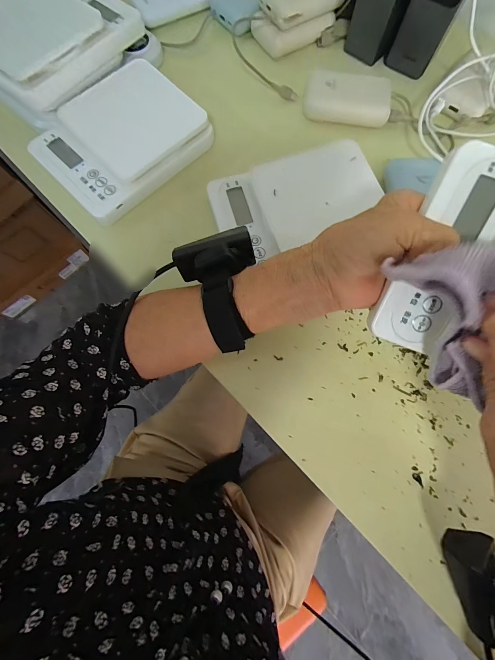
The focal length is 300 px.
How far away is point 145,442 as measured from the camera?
509 millimetres

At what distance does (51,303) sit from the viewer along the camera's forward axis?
122.0cm

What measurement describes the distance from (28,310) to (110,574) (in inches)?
49.05

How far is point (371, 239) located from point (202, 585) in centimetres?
31.8

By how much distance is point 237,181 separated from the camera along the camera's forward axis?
12.94 inches

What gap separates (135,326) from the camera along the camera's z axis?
0.26 meters

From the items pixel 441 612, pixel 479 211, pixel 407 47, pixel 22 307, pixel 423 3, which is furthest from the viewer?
pixel 22 307

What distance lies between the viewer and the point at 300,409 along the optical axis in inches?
11.24

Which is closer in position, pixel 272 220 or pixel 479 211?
pixel 479 211

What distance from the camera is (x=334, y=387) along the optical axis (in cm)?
29.0

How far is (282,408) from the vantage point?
28.6cm

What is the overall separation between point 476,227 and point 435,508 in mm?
234

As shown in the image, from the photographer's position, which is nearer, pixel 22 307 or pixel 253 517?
pixel 253 517

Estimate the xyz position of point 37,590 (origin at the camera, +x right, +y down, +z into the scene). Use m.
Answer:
(-0.117, 0.145, 0.167)

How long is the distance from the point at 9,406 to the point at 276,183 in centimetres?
30.1

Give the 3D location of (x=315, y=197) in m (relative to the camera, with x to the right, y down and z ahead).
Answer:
(0.070, -0.137, 0.308)

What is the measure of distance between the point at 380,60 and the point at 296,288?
0.41m

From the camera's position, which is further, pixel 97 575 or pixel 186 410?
pixel 186 410

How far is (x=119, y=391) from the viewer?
0.28 m

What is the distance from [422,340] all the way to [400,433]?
0.356ft

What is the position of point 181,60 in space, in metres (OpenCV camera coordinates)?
(-0.088, -0.357, 0.398)

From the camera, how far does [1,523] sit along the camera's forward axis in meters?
0.17

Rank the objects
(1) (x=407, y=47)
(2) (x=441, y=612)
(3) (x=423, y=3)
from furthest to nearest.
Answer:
(1) (x=407, y=47) → (3) (x=423, y=3) → (2) (x=441, y=612)
